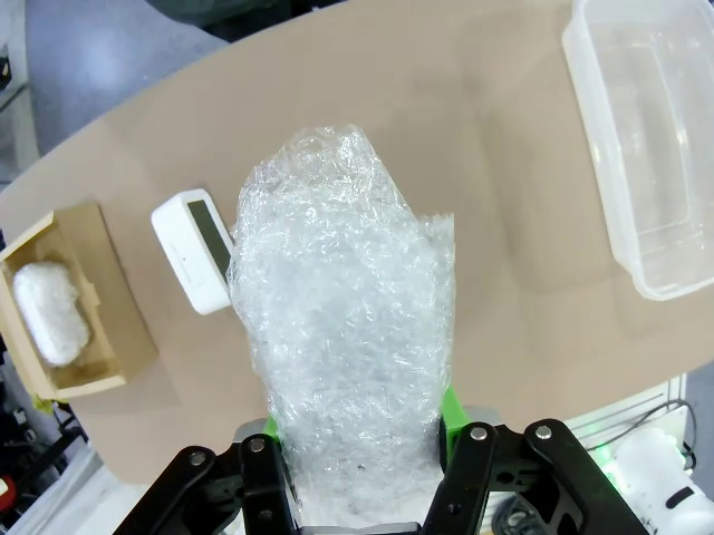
Determine whether the surface at (541, 87) is positioned at a distance of less than 30 inches from the camera. Yes
What's the depth to the surface at (683, 231)? In inches, please. 16.1 inches
I need to know which is nearer the camera, the surface at (515, 440) or the surface at (636, 214). The surface at (515, 440)
What is the depth value of the surface at (479, 178)? In inches, please. 17.0 inches
So how far away from us is the surface at (687, 405) in this picture? In inches, please. 23.9 inches
What's the depth to the surface at (239, 472)? In inches, please. 3.9 inches
